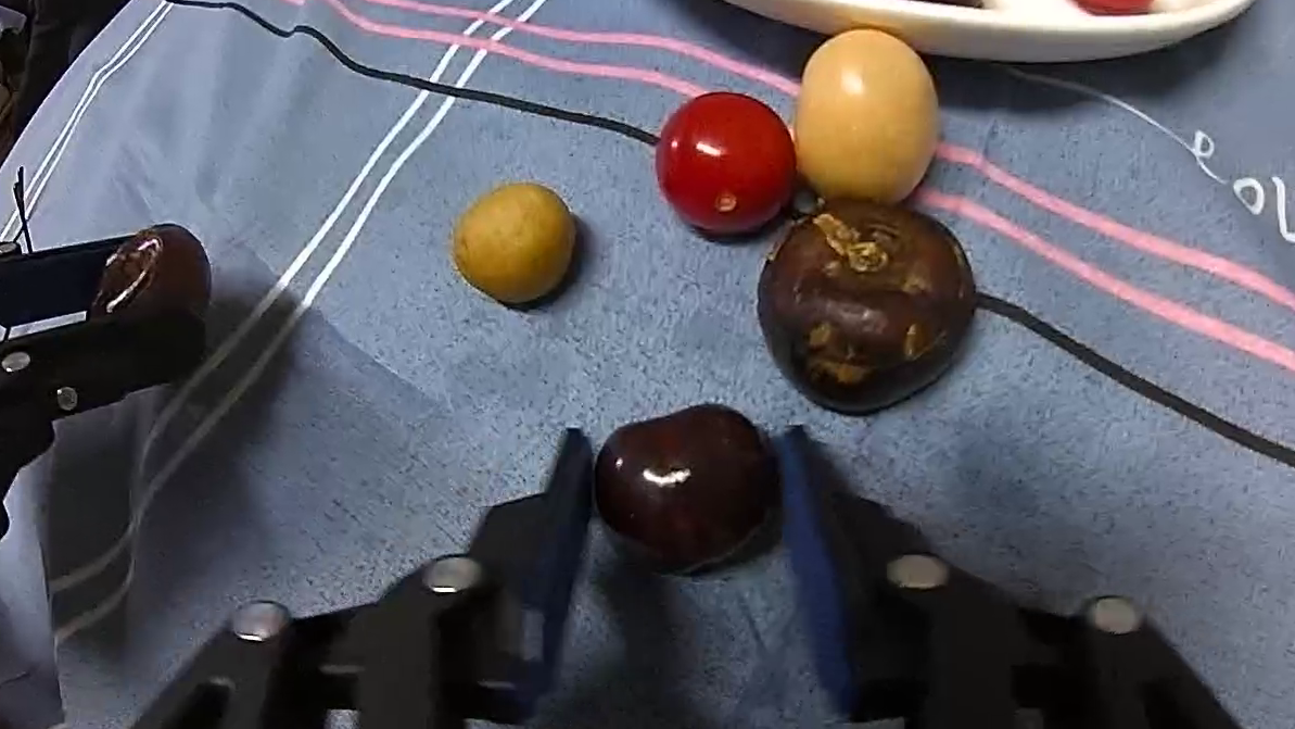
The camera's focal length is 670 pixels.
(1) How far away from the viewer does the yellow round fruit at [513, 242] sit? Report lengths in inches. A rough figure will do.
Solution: The camera is 6in from the yellow round fruit at [513, 242].
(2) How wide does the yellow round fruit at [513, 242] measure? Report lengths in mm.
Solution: About 28mm.
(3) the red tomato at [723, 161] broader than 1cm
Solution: Yep
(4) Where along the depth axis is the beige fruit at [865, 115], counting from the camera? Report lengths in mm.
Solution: That's 128mm.
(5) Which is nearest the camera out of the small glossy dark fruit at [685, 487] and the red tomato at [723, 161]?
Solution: The small glossy dark fruit is closest.
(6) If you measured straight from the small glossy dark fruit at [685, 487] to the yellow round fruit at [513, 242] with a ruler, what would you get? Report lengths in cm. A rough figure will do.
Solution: It comes to 7cm.
